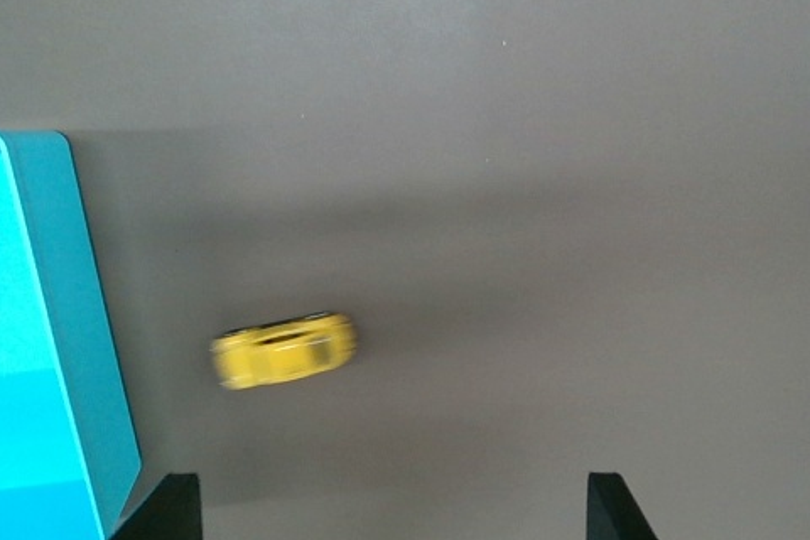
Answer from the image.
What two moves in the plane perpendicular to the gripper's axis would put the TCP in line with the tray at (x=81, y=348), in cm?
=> Aligning the claw with the tray at (x=81, y=348) in the tool frame takes 25.3 cm left and 4.8 cm down.
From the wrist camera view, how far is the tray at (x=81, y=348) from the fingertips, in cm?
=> The tray at (x=81, y=348) is located 40.6 cm from the end effector's fingertips.
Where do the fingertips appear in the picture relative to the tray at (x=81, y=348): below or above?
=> The fingertips appear below the tray at (x=81, y=348) in the picture.
